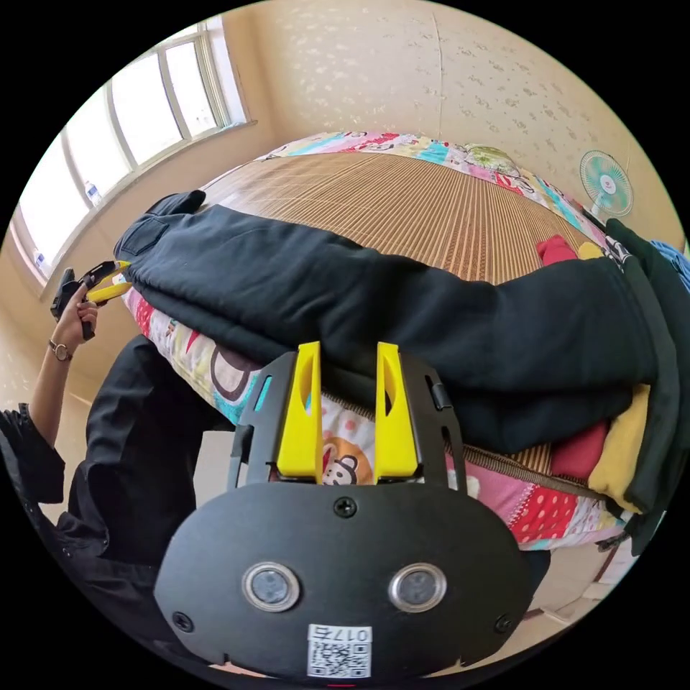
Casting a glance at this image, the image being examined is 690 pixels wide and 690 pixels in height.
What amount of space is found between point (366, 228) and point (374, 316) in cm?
20.7

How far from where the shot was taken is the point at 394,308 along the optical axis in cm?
17.4

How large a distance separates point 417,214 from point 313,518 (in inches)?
16.94

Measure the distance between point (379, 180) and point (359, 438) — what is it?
1.869 feet

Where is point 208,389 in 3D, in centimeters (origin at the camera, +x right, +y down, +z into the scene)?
(-15.7, 4.5, 20.5)

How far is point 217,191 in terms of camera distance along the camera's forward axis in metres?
0.544

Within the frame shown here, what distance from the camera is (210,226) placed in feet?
0.900

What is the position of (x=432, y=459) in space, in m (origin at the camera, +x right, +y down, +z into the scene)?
(0.031, 0.038, 0.060)

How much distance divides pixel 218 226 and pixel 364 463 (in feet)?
1.316

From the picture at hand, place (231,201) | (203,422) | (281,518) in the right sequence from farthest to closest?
1. (231,201)
2. (203,422)
3. (281,518)

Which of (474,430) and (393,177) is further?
(393,177)

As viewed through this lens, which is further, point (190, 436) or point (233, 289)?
point (190, 436)

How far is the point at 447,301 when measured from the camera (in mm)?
163

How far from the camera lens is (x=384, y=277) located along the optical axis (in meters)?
0.178

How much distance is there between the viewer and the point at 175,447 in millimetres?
263

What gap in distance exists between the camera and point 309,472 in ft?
0.193

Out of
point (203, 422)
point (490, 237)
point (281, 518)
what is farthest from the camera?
point (203, 422)

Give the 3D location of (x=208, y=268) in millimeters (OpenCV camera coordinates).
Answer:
(-180, -111, 224)

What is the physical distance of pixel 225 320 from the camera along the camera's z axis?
19.9 centimetres

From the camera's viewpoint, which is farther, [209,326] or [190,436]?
[190,436]

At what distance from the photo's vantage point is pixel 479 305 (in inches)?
6.34

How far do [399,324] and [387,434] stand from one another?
0.117 meters

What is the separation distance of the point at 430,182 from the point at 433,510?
0.639 m
